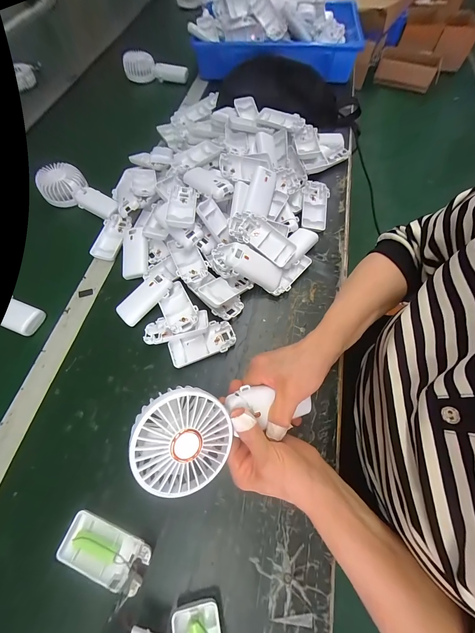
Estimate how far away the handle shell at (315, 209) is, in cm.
45.5
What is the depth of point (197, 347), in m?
0.35
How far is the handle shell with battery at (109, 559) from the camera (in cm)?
26.6
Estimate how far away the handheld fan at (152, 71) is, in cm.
73.0
